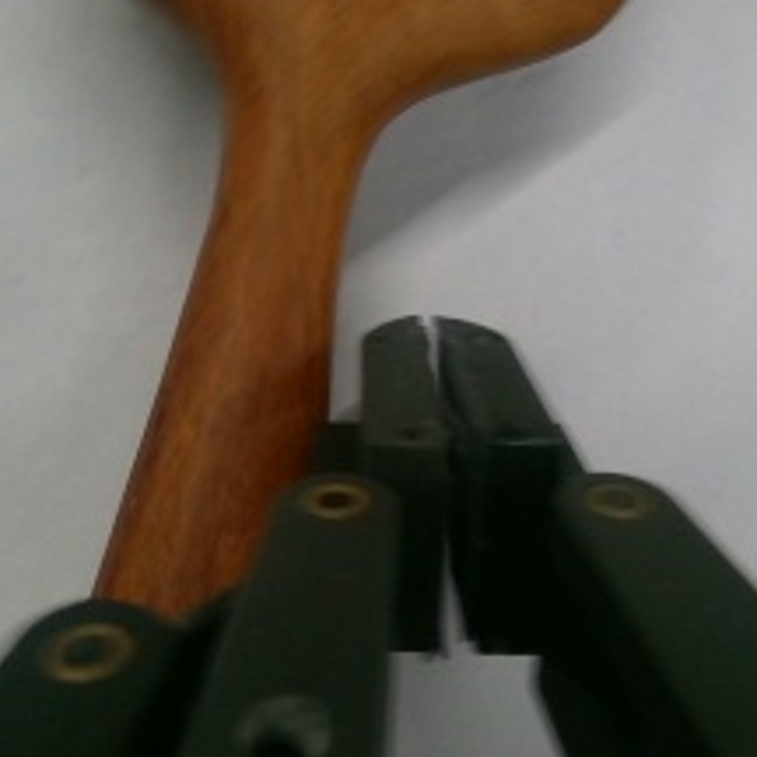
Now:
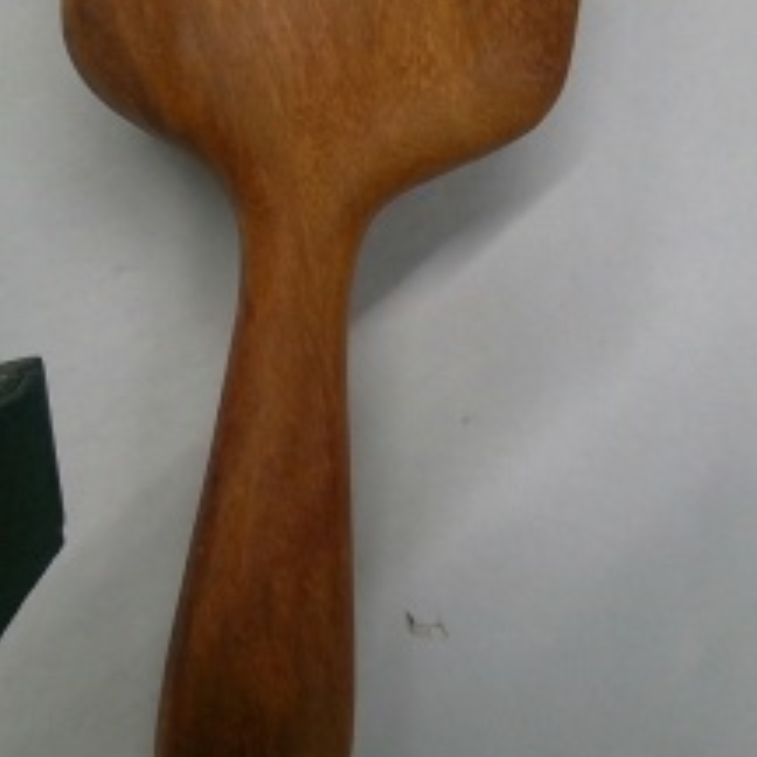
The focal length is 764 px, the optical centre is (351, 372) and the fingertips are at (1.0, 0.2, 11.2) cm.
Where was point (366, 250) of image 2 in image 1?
[375, 161]
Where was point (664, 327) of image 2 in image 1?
[717, 301]
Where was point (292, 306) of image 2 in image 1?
[278, 213]
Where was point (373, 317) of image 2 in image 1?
[375, 255]
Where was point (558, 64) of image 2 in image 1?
out of view
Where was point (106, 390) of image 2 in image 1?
[54, 311]
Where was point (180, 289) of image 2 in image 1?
[153, 202]
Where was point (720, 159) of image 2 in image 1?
out of view
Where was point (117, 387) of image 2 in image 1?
[66, 308]
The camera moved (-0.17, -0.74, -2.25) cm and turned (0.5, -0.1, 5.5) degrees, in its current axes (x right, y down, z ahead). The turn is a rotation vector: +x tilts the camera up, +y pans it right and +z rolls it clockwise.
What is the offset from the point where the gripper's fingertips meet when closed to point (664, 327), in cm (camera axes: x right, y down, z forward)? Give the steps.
In image 1: (717, 301)
Lens distortion: small
Without the rotation = (717, 301) rotated by (-0.5, 0.1, -5.5) degrees = (710, 273)
Parallax in y = 273 − 327 = -54 px
Pixels from centre = 273 − 372 = -99 px
Depth = (focal length × move down − pixels from centre × move ahead) / parallax = (764 × (-0.74) − (-99) × (-2.25)) / (-54) = (-565.36 − 222.75) / (-54) = -788.11 / (-54) = 14.6 cm
Right of the camera = (x − centre x) × depth / focal length = (664 − 351) × 14.6 / 764 = 6.0 cm
Down from the camera = (y − centre y) × depth / focal length = (327 − 372) × 14.6 / 764 = -0.9 cm
From the fingertips = (right, down, depth) − fingertips = (6.0, -0.9, 14.6) − (1.0, 0.2, 11.2) = (5.0, -1.1, 3.4) cm
Would the fingertips close on that exact spot? no
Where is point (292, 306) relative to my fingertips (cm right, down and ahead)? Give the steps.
In image 1: (278, 213)
Lens distortion: small
Without the rotation = (278, 213) rotated by (-0.5, 0.1, -5.5) degrees = (265, 228)
Parallax in y = 228 − 306 = -78 px
Pixels from centre = 228 − 372 = -144 px
Depth = (focal length × move down − pixels from centre × move ahead) / parallax = (764 × (-0.74) − (-144) × (-2.25)) / (-78) = (-565.36 − 324) / (-78) = -889.36 / (-78) = 11.4 cm
Right of the camera = (x − centre x) × depth / focal length = (292 − 351) × 11.4 / 764 = -0.9 cm
Down from the camera = (y − centre y) × depth / focal length = (306 − 372) × 11.4 / 764 = -1.0 cm
From the fingertips = (right, down, depth) − fingertips = (-0.9, -1.0, 11.4) − (1.0, 0.2, 11.2) = (-1.9, -1.2, 0.2) cm
Would the fingertips close on that exact spot? maybe
